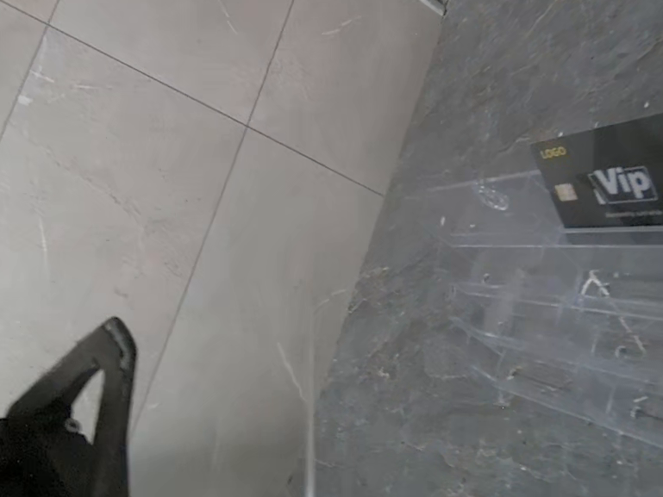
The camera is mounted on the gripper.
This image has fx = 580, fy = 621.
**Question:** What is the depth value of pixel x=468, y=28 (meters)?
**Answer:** 0.672m

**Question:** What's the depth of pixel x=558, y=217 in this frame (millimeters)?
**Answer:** 305mm

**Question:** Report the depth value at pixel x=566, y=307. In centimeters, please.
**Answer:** 38.7cm

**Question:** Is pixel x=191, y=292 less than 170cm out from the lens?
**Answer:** yes

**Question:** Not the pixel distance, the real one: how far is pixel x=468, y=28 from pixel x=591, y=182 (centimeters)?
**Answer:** 45.1cm

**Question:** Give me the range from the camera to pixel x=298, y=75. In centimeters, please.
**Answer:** 75.8cm

